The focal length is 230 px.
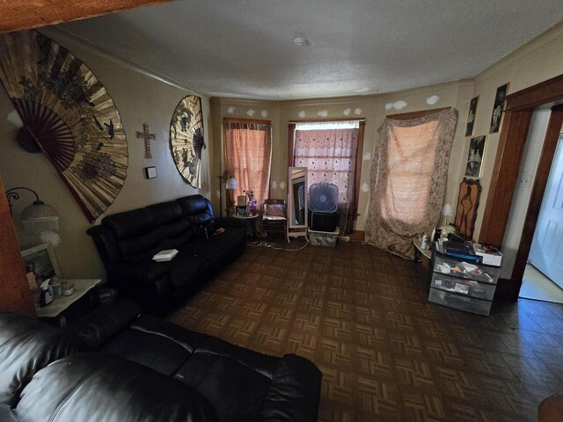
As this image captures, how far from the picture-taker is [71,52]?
193 centimetres

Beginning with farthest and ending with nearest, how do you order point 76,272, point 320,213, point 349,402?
point 320,213, point 76,272, point 349,402

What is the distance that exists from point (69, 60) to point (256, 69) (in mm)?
1640

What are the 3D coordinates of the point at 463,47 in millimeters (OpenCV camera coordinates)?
(1581, -1420, 1992)

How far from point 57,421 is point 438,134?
13.2 ft

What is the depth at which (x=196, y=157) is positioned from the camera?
3.71 metres

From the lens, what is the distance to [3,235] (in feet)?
3.76

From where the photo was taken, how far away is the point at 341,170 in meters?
4.02

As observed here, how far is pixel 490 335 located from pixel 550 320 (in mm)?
769

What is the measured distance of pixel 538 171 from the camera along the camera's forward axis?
2176 millimetres

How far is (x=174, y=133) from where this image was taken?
3189 millimetres

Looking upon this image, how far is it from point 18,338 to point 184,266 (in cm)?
142

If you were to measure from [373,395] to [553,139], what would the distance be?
2722mm

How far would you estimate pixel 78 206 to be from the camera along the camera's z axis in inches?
81.9

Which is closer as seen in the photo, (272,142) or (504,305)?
(504,305)

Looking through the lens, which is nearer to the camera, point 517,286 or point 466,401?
point 466,401

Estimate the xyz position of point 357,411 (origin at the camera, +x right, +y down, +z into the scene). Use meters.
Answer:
(0.45, 1.20, 1.37)

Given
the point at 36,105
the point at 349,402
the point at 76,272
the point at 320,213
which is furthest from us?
the point at 320,213

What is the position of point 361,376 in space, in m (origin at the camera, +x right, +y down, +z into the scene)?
(0.55, 1.15, 1.59)

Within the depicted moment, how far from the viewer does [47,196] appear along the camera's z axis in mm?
1854

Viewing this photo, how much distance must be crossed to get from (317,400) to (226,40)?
2.47 metres

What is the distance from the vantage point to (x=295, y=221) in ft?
13.6

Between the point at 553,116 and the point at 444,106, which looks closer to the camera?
the point at 553,116
